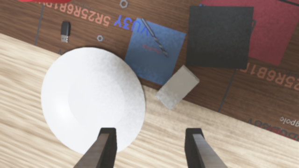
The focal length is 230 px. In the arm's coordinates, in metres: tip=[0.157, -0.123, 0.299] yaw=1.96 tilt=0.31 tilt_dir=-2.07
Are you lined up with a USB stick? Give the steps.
USB stick: at (65, 31)
Spot straight below the gripper: (183, 75)
Offset right in the image ≈ -0.211 m
Offset up in the image ≈ 0.069 m
Image right, in the arm's axes = (cos(yaw), sin(yaw)) = (cos(1.96), sin(1.96)) = (-0.379, 0.925)
Image up, in the arm's axes = (-sin(yaw), cos(yaw)) = (-0.925, -0.379)
Move = offset right * image right + offset up * image up = -0.211 * (-0.379, 0.925) + 0.069 * (-0.925, -0.379) = (0.016, -0.221) m
Goal = tip + move = (0.157, -0.123) + (0.016, -0.221) = (0.173, -0.344) m
Distance to move = sqrt(0.016^2 + (-0.221)^2) = 0.222 m
Lined up (within 0.02 m)? 0.222 >= 0.02, so no
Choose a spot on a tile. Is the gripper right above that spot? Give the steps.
Tile: at (219, 36)
Spot straight below the gripper: (183, 75)
Offset right in the image ≈ 0.054 m
Offset up in the image ≈ 0.060 m
Image right, in the arm's axes = (cos(yaw), sin(yaw)) = (cos(1.96), sin(1.96)) = (-0.379, 0.925)
Image up, in the arm's axes = (-sin(yaw), cos(yaw)) = (-0.925, -0.379)
Move = offset right * image right + offset up * image up = 0.054 * (-0.379, 0.925) + 0.060 * (-0.925, -0.379) = (-0.076, 0.027) m
Goal = tip + move = (0.157, -0.123) + (-0.076, 0.027) = (0.081, -0.096) m
Distance to move = sqrt((-0.076)^2 + 0.027^2) = 0.081 m
Lined up (within 0.02 m)? 0.081 >= 0.02, so no
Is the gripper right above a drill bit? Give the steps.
Drill bit: at (153, 35)
Spot straight below the gripper: (183, 75)
Offset right in the image ≈ -0.053 m
Offset up in the image ≈ 0.062 m
Image right, in the arm's axes = (cos(yaw), sin(yaw)) = (cos(1.96), sin(1.96)) = (-0.379, 0.925)
Image up, in the arm's axes = (-sin(yaw), cos(yaw)) = (-0.925, -0.379)
Move = offset right * image right + offset up * image up = -0.053 * (-0.379, 0.925) + 0.062 * (-0.925, -0.379) = (-0.037, -0.073) m
Goal = tip + move = (0.157, -0.123) + (-0.037, -0.073) = (0.120, -0.196) m
Distance to move = sqrt((-0.037)^2 + (-0.073)^2) = 0.082 m
Lined up (within 0.02 m)? 0.082 >= 0.02, so no
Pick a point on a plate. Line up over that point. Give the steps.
Plate: at (92, 98)
Spot straight below the gripper: (183, 75)
Offset right in the image ≈ -0.168 m
Offset up in the image ≈ -0.053 m
Image right, in the arm's axes = (cos(yaw), sin(yaw)) = (cos(1.96), sin(1.96)) = (-0.379, 0.925)
Image up, in the arm's axes = (-sin(yaw), cos(yaw)) = (-0.925, -0.379)
Move = offset right * image right + offset up * image up = -0.168 * (-0.379, 0.925) + (-0.053) * (-0.925, -0.379) = (0.113, -0.135) m
Goal = tip + move = (0.157, -0.123) + (0.113, -0.135) = (0.270, -0.258) m
Distance to move = sqrt(0.113^2 + (-0.135)^2) = 0.176 m
Lined up already (within 0.02 m)? 0.176 >= 0.02, so no
